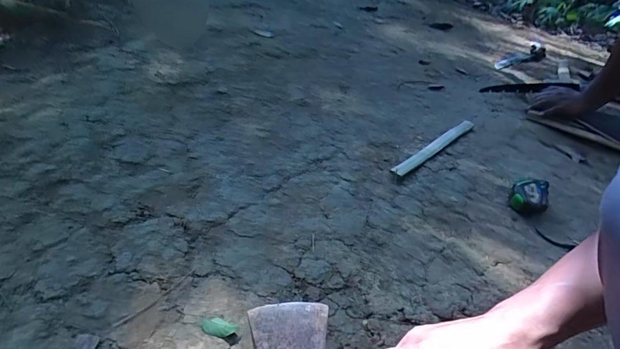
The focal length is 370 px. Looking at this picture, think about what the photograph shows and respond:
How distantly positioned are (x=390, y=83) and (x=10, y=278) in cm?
105.0

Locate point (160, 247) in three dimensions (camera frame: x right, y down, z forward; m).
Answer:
(-0.249, 0.121, 0.617)

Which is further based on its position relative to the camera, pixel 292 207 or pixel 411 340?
pixel 292 207

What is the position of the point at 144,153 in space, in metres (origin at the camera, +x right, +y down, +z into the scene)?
(-0.370, -0.047, 0.828)

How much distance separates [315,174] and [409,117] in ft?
1.22

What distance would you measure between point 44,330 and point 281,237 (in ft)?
1.18

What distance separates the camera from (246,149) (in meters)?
0.86

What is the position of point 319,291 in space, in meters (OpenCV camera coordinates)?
(0.015, 0.182, 0.576)

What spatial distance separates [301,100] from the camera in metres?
1.06

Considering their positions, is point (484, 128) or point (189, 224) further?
point (484, 128)

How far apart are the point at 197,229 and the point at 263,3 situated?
5.588 ft

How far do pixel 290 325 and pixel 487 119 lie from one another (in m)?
0.97

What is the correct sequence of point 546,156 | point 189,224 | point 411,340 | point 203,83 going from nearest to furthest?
point 411,340 → point 189,224 → point 546,156 → point 203,83

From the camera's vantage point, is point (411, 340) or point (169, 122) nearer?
point (411, 340)

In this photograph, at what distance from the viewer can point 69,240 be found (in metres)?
0.62

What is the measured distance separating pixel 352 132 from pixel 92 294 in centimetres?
64.8

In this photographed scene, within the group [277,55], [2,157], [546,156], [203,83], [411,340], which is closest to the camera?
[411,340]

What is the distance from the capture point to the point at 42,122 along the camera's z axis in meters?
0.91

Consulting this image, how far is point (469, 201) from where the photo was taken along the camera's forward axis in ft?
2.48

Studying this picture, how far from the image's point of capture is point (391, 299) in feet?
1.89

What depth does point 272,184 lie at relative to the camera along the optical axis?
772 mm

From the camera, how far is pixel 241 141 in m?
0.89

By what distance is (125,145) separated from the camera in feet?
2.78
